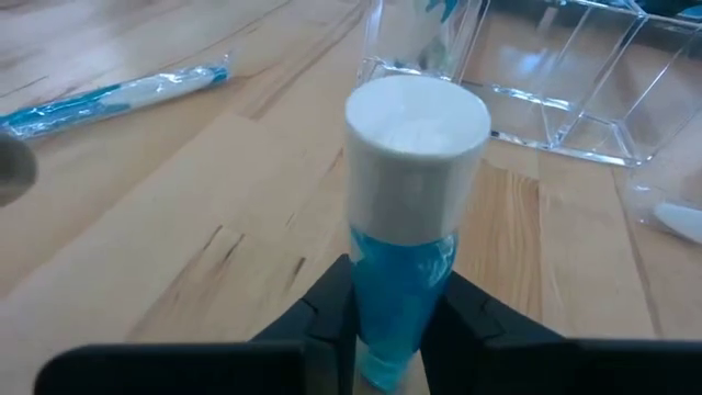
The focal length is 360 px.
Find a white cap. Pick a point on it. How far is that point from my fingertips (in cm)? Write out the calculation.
Where the fingertips would meet: at (386, 263), depth ≈ 11.0 cm
White cap: at (418, 120), depth ≈ 5.4 cm
Ahead = object depth − fingertip depth = 5.4 − 11.0 = -5.6 cm
Right of the fingertips ≈ 0.0 cm
Down from the fingertips ≈ -3.1 cm
Straight-line distance = √(ahead² + right² + down²) = √((-5.6)² + 0.0² + (-3.1)²) = 6.4 cm
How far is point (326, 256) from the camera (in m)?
0.142
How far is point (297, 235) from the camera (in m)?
0.147
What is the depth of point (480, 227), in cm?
16.3
